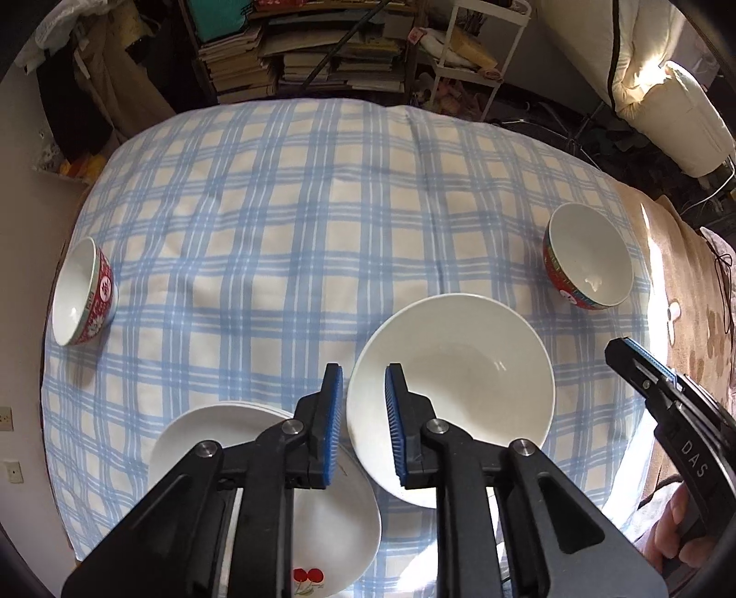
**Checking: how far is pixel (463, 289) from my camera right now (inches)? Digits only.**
9

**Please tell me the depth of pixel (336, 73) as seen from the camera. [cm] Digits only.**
70

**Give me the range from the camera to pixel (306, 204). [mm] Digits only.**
237

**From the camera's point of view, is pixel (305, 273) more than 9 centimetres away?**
Yep

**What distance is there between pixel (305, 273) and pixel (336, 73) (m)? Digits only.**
0.86

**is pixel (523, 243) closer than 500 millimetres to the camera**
Yep

